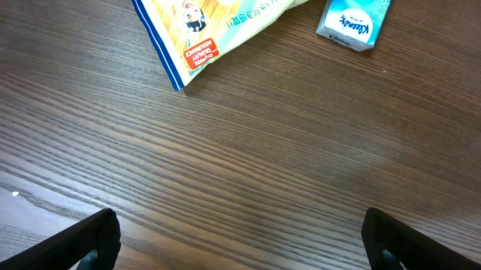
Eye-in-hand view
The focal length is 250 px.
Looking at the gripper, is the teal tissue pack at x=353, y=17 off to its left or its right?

Looks like right.

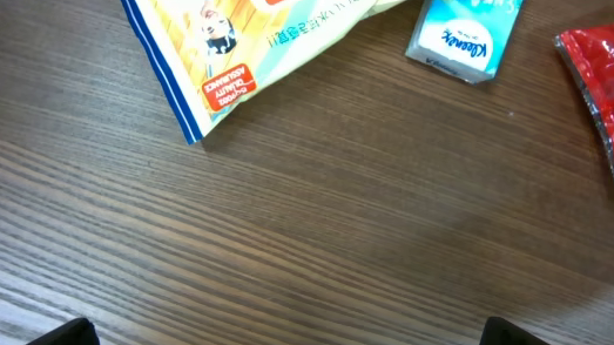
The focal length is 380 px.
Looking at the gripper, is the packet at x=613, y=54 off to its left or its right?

Looks like right.

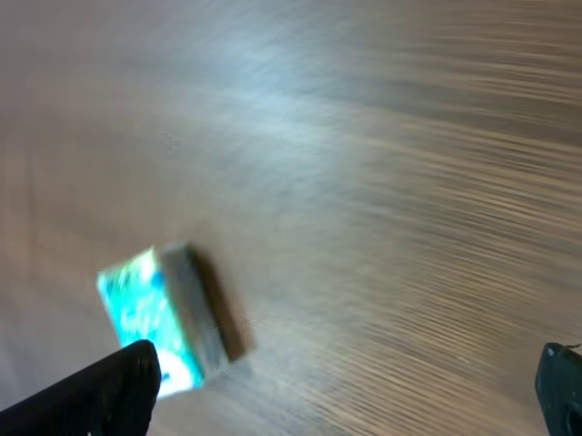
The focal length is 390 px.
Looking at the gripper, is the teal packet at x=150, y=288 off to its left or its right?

Looks like left.

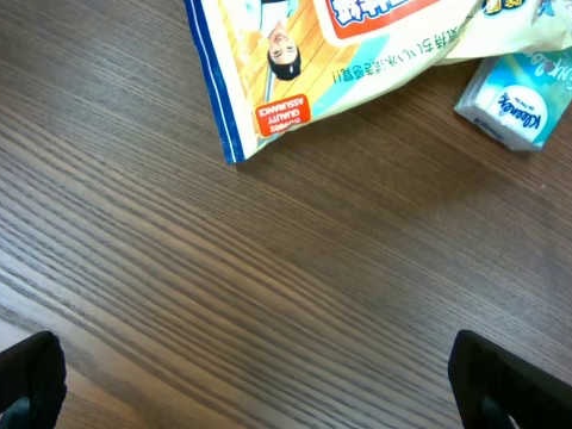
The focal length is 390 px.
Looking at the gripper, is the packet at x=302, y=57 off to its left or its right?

Looks like right.

